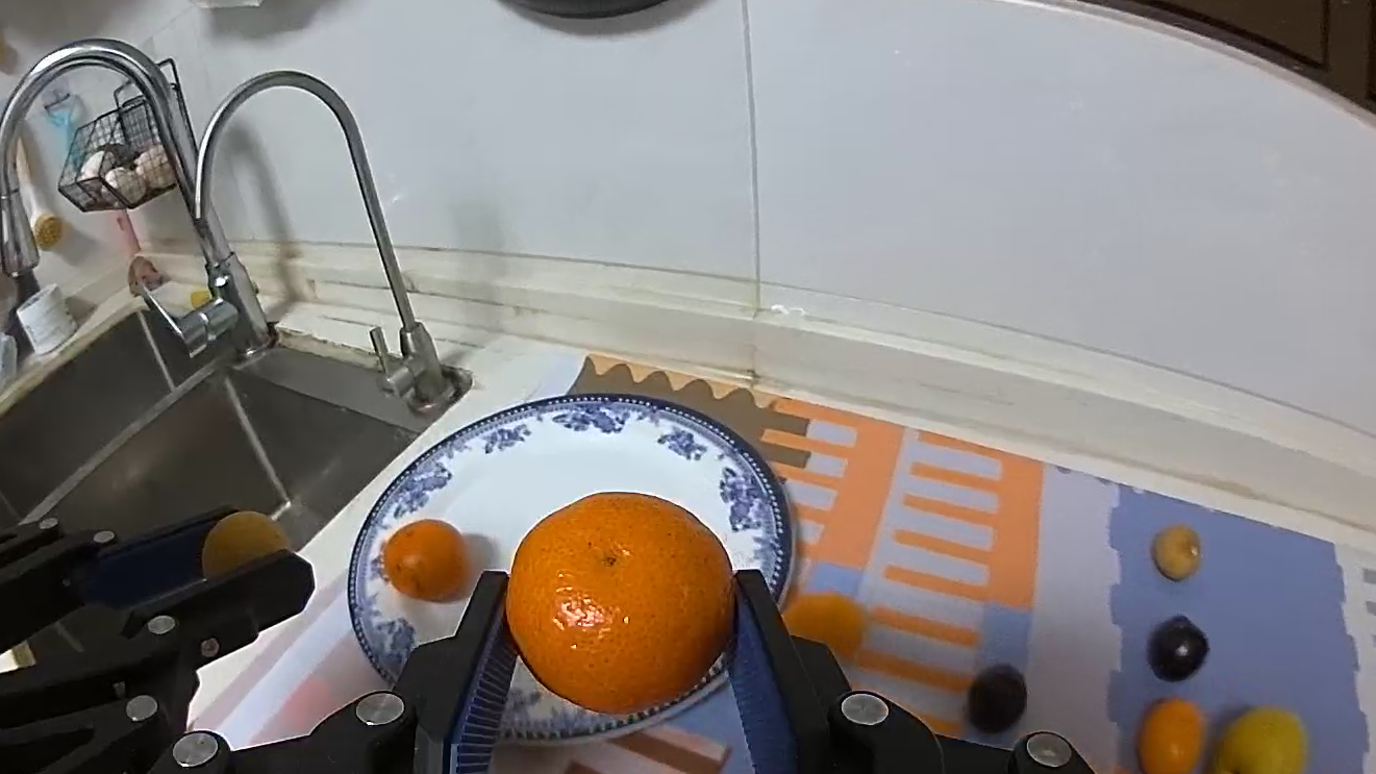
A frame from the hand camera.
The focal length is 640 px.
- estimated width of the small orange seen at <619, 593>: 0.038 m
- distance camera to the small orange seen at <619, 593>: 0.099 m
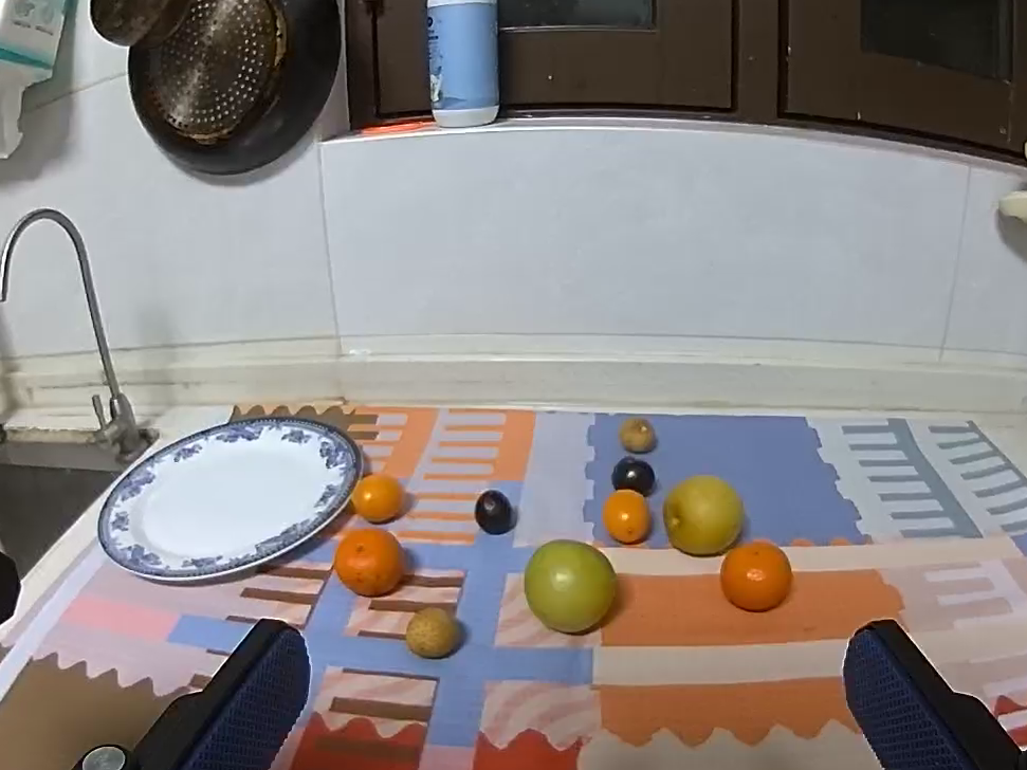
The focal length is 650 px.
- estimated width of the big green fruit seen at <569, 578>: 0.048 m
- distance camera to the big green fruit seen at <569, 578>: 0.325 m
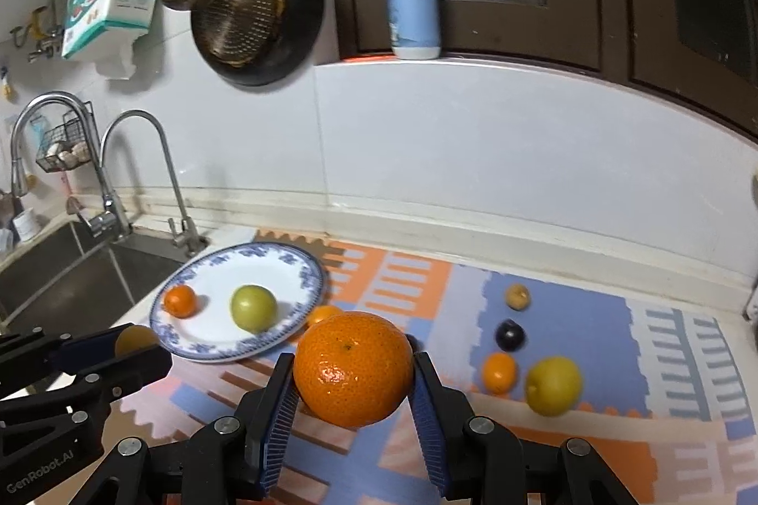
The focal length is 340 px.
- estimated width of the green apple seen at <252, 308>: 0.047 m
- distance camera to the green apple seen at <252, 308>: 0.313 m
